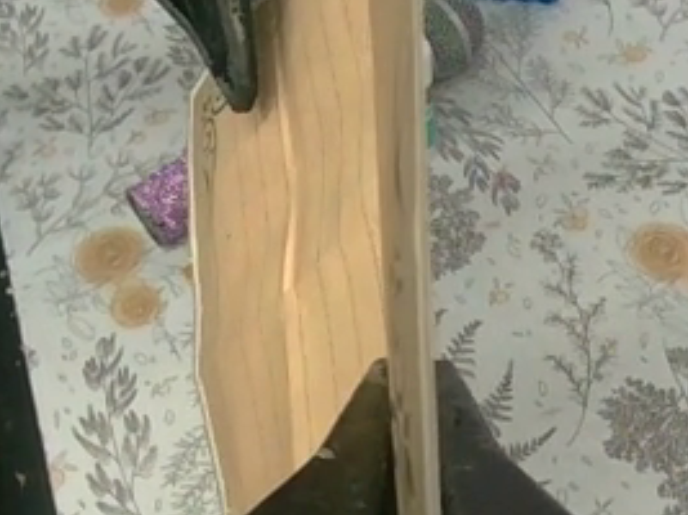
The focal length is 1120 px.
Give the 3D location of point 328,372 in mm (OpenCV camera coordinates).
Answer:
(-3, 23, 226)

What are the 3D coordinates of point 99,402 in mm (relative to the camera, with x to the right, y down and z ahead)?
(-121, 73, 568)

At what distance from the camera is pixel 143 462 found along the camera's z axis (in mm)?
544

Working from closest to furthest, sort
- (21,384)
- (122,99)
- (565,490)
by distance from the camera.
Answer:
(565,490)
(21,384)
(122,99)

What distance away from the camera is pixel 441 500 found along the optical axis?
0.309ft

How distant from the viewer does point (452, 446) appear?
0.108 metres

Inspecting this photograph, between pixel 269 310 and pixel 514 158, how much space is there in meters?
0.399

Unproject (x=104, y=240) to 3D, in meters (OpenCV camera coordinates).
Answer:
(-0.133, -0.010, 0.635)

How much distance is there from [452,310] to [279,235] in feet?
1.056

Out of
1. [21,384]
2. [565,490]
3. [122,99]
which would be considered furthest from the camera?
[122,99]

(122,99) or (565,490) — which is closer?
(565,490)

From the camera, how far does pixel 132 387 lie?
57.2 centimetres

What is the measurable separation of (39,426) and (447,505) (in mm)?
499

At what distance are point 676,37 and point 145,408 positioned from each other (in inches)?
15.68

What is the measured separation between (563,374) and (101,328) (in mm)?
241

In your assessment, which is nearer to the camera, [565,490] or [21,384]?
[565,490]

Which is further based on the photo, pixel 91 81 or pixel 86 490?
pixel 91 81

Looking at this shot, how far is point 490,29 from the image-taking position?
28.11 inches

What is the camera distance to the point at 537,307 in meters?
0.576

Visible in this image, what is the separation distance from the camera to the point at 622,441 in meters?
0.523

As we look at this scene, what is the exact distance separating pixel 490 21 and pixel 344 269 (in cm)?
52.2

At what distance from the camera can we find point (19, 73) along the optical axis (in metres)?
0.731

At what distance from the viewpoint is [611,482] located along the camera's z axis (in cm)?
51.1
